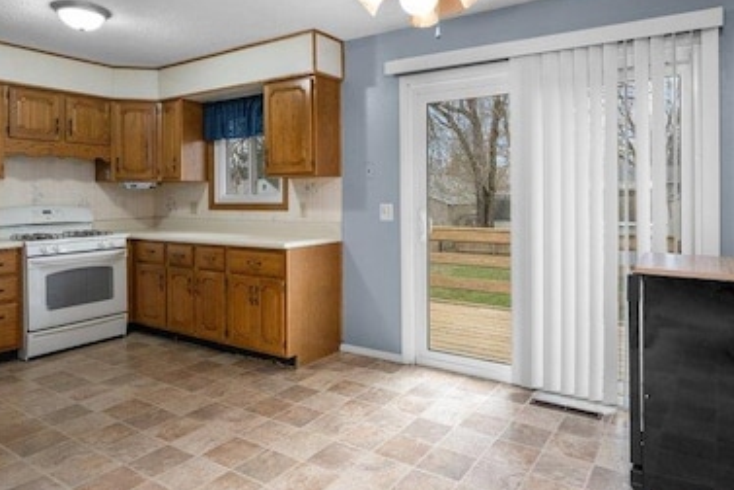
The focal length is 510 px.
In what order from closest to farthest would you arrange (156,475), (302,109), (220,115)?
1. (156,475)
2. (302,109)
3. (220,115)

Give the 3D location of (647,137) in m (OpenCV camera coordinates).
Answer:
(1.58, -0.62, 2.77)

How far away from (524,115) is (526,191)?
1.61ft

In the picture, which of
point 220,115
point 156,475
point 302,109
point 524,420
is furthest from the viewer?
point 220,115

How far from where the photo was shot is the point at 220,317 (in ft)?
14.2

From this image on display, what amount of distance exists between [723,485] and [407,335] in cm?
219

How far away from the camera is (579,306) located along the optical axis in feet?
10.3

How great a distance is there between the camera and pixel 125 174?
16.5 ft

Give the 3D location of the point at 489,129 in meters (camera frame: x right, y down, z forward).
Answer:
(0.88, -0.84, 3.55)

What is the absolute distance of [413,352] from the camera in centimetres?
401

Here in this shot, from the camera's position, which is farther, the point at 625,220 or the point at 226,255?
the point at 226,255

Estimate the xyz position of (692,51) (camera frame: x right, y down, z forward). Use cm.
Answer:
(177, -106, 262)

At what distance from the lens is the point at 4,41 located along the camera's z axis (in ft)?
13.4

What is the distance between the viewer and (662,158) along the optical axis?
8.99 ft

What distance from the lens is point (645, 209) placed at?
9.24ft

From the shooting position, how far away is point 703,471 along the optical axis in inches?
84.9

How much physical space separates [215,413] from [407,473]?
1307mm

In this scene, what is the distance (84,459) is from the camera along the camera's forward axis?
2.72m

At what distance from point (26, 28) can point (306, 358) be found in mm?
3270

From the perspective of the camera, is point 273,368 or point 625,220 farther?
point 273,368

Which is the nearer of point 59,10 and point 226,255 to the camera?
point 59,10

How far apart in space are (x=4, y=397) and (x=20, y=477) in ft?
3.89

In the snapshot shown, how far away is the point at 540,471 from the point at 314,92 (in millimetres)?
2923
